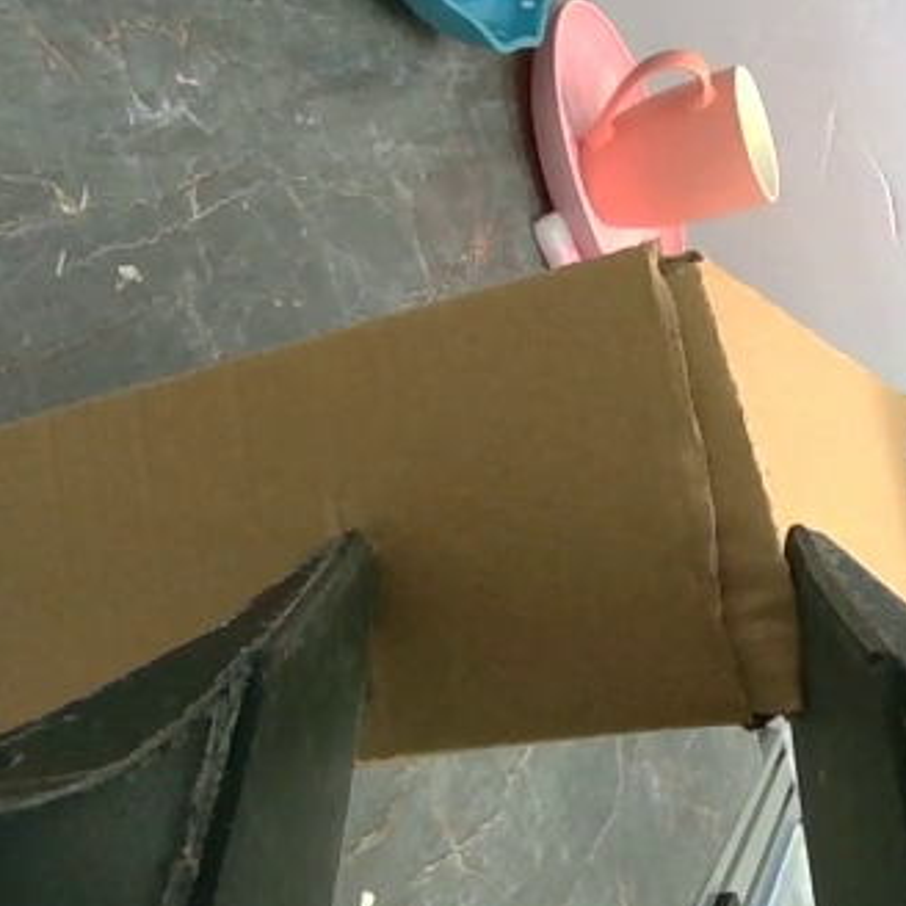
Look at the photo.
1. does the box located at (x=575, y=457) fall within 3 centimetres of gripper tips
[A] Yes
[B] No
[A]
